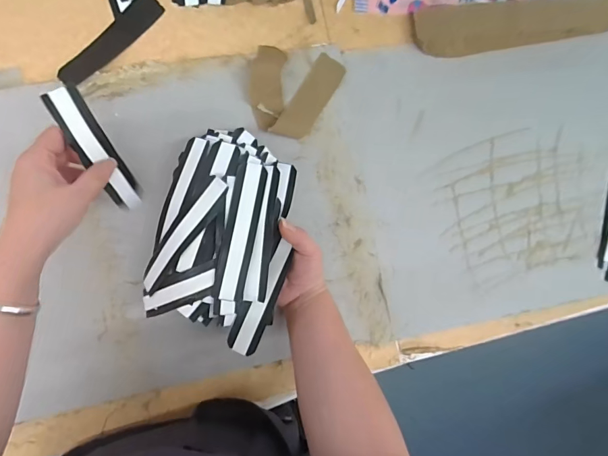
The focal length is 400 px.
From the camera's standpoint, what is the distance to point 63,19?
405 millimetres

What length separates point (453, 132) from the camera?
0.533 metres

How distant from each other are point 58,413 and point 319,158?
42.5 cm

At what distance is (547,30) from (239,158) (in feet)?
1.400

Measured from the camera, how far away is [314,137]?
0.486m

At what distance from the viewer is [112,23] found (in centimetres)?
41.6

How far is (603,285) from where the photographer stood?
1.927 feet

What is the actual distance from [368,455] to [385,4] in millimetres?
490

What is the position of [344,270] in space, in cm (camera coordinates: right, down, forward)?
(4.7, 5.2, 50.5)

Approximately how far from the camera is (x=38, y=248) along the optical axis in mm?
298

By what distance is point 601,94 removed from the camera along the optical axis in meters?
0.573

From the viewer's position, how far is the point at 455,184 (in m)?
0.538

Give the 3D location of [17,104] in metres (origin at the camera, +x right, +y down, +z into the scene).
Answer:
(-0.314, -0.136, 0.393)

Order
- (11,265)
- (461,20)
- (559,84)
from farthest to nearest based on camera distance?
(559,84) > (461,20) > (11,265)

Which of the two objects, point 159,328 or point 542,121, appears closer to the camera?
point 159,328

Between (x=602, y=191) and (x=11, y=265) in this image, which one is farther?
(x=602, y=191)

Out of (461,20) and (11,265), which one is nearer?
(11,265)

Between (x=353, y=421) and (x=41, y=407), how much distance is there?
1.136 ft

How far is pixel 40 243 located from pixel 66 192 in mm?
47

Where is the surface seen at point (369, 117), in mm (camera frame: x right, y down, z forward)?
(77, -136, 503)

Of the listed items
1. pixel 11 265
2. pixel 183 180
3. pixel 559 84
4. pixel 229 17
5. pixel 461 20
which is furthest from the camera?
pixel 559 84

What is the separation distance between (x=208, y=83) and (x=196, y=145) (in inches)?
3.32

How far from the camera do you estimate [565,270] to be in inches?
22.80
